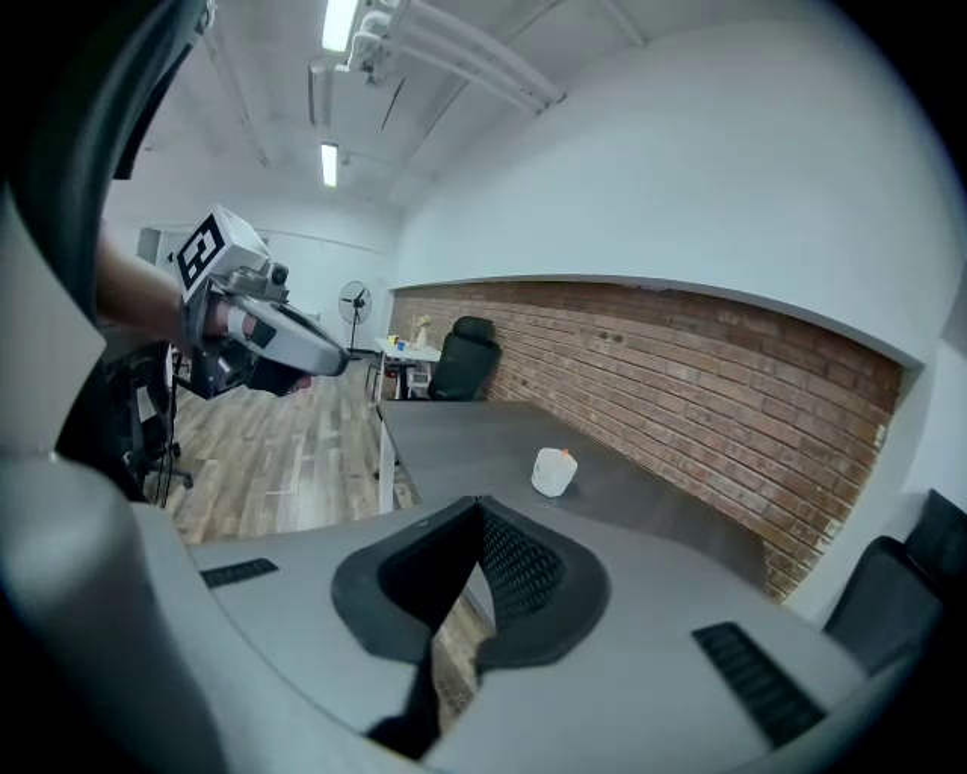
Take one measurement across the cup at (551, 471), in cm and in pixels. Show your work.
Physical size ≈ 9.4 cm
Edges: (535, 463), (571, 481)
Apparent size = √((571 - 535)² + (481 - 463)²) = 40 px
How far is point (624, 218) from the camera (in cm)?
66.9
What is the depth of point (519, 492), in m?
0.507
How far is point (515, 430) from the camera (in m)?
0.844
